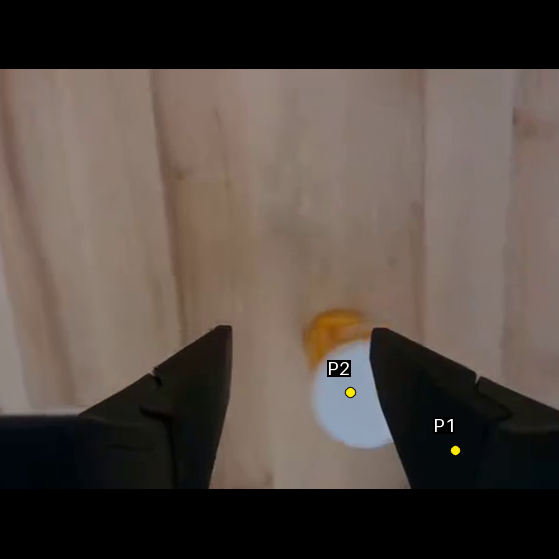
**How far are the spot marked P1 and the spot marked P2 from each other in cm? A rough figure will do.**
Estimated: 10 centimeters.

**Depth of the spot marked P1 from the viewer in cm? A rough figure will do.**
About 7 centimeters.

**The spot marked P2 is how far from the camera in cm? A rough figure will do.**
It's roughly 17 centimeters from the lens.

